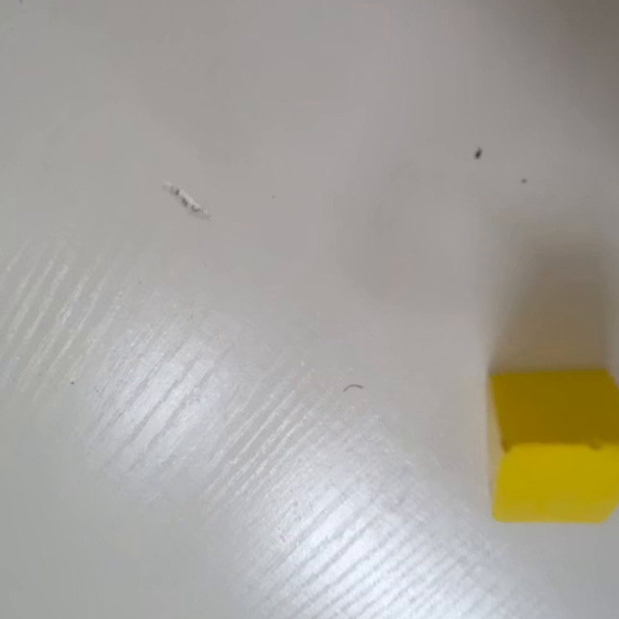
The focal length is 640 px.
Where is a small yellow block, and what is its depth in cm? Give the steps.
Location: (569, 435)
Edges: (572, 372), (576, 522)
Span in pixels = √((576 − 572)² + (522 − 372)²) = 150 px
Actual span ≈ 3.2 cm
Distance from the camera = focal length × actual span / span in pixels = 640 × 3.2 / 150 = 13.7 cm
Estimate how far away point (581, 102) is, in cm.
14.1
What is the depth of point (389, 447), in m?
0.17
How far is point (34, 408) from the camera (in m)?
0.19
